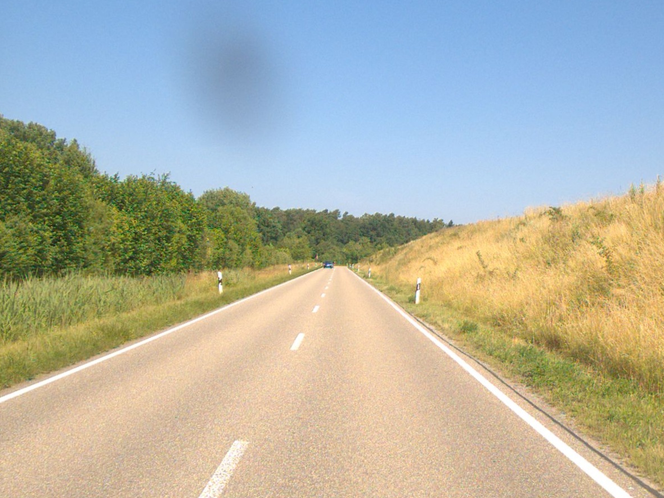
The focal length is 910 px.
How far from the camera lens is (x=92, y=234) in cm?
4462

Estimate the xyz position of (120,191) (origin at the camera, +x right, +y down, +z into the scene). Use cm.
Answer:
(-1228, -316, 5398)

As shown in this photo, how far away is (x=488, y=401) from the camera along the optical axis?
33.8 ft

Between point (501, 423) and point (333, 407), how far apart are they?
1853 mm

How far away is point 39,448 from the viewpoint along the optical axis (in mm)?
7666

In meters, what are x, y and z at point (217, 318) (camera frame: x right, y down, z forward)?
(-2.94, 1.72, 23.78)

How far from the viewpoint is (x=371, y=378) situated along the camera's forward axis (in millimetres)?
12210

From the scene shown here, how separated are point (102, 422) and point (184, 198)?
206 ft

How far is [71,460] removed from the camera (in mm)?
7185

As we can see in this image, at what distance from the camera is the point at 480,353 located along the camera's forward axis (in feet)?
51.8

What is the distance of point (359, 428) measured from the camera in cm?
851

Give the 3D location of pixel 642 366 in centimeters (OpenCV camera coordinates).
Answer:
(429, 154, 1227)

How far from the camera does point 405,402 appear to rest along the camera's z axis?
10.1 metres

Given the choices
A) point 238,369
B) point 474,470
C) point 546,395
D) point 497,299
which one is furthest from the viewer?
point 497,299

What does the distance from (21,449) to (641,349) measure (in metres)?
8.48

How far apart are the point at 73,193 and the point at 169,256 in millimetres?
21236

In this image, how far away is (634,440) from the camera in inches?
310

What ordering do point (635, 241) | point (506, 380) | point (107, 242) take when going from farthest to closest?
point (107, 242) > point (635, 241) > point (506, 380)

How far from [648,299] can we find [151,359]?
7919mm

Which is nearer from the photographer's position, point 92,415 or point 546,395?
point 92,415

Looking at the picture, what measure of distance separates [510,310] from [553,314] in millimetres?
2409

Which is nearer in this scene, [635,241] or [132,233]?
[635,241]

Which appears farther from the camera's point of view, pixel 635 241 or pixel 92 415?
pixel 635 241
